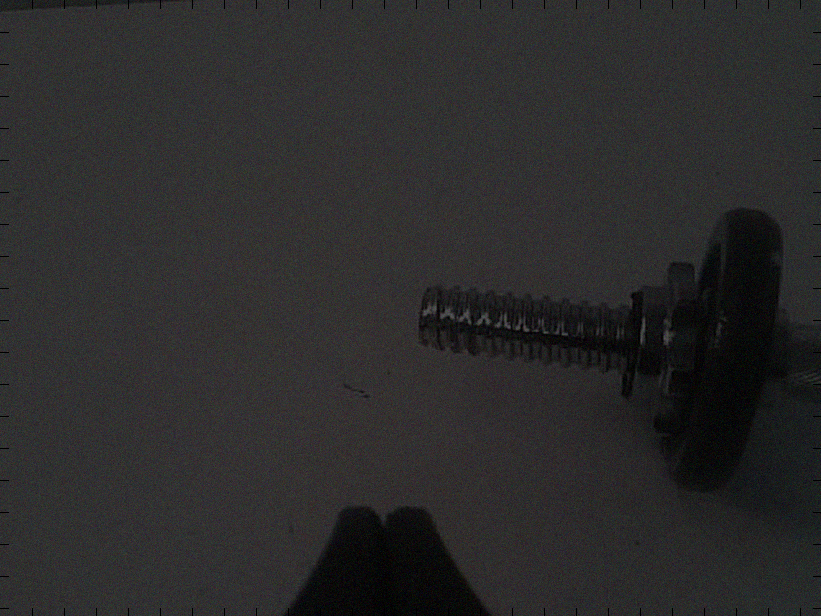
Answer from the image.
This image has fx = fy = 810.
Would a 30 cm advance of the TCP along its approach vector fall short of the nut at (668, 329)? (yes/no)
no
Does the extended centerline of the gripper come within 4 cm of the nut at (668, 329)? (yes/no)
no
